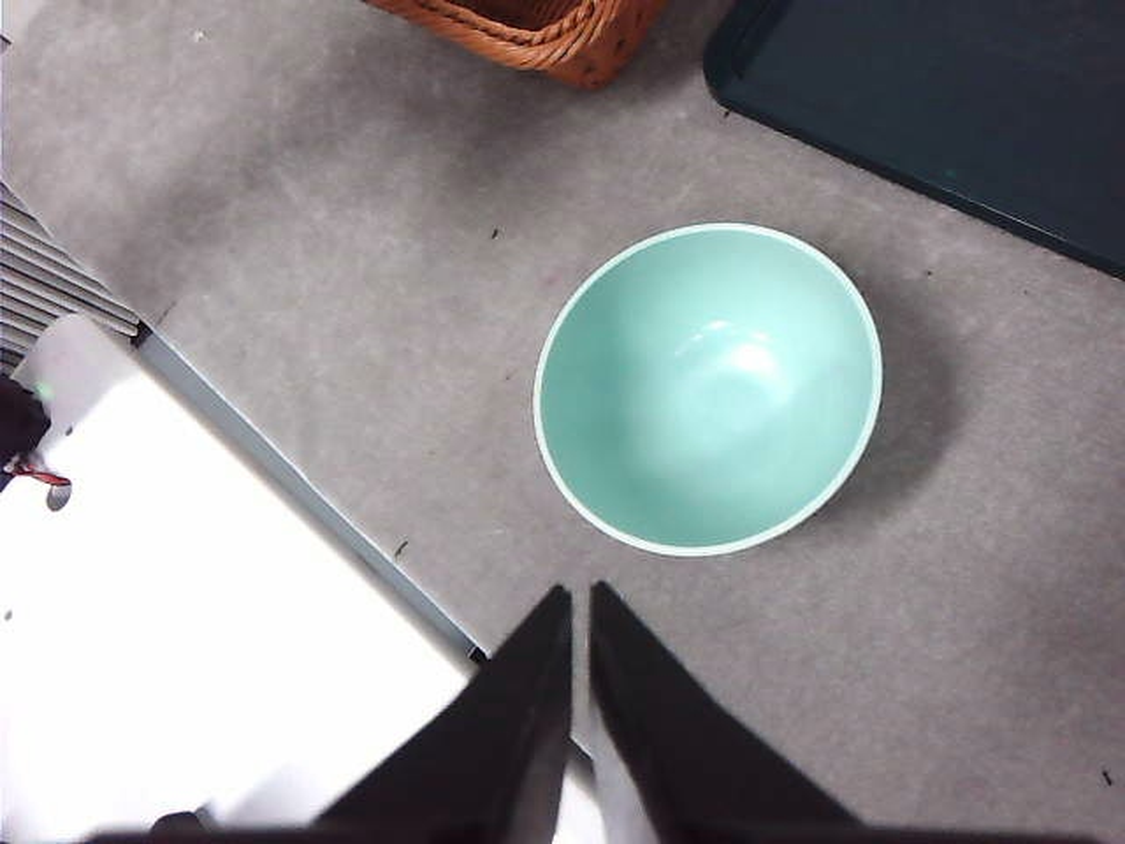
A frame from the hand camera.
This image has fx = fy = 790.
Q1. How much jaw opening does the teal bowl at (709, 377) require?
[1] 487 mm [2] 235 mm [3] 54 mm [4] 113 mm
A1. [4] 113 mm

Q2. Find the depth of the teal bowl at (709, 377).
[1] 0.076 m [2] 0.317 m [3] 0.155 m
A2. [2] 0.317 m

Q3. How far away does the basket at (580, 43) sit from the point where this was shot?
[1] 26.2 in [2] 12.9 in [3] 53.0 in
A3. [2] 12.9 in

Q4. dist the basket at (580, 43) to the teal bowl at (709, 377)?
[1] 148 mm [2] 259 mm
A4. [1] 148 mm

